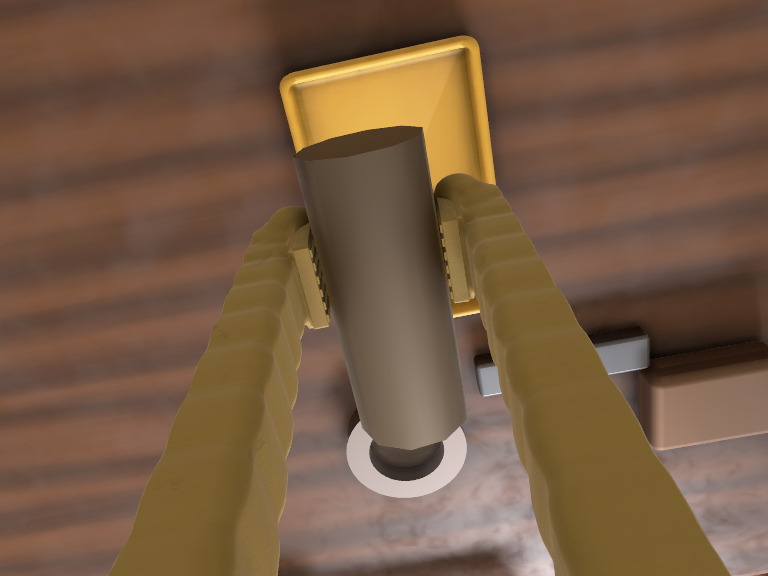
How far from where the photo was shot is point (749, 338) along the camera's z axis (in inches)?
17.57

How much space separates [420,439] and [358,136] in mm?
121

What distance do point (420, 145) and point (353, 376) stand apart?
9.6 centimetres

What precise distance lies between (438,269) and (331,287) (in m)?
0.041

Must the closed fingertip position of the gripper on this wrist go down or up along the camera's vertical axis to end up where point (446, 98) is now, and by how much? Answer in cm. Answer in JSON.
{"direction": "up", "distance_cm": 10.1}

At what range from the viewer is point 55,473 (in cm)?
48.2

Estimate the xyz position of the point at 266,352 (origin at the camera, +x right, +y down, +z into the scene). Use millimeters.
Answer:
(-29, 16, 140)

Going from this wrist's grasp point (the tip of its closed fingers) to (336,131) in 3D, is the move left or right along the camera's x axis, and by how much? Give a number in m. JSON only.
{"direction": "left", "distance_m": 0.029}

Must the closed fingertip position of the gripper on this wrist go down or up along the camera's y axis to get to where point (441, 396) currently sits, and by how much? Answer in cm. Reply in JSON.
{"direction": "down", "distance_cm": 6.1}

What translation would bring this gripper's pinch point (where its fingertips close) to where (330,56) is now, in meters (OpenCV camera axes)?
(-0.032, -0.125, 0.122)

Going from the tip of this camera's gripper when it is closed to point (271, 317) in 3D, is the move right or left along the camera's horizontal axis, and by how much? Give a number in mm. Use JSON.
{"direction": "left", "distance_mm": 30}

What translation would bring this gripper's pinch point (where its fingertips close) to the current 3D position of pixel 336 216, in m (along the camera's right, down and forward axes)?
(-0.015, -0.006, -0.039)

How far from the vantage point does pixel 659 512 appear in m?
0.075

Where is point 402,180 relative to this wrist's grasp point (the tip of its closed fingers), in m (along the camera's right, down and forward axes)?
(0.007, -0.017, -0.043)

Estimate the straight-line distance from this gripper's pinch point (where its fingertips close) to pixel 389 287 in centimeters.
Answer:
3.6

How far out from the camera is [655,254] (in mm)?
415

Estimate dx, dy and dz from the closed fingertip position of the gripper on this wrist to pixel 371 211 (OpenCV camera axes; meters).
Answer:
(-0.003, -0.007, -0.043)

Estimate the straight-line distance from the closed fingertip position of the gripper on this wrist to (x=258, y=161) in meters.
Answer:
0.181

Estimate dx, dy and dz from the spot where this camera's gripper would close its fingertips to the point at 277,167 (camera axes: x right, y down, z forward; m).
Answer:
(-0.070, -0.062, 0.149)

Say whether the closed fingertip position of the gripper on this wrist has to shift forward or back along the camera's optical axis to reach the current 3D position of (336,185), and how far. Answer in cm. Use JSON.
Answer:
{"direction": "back", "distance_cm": 4.4}
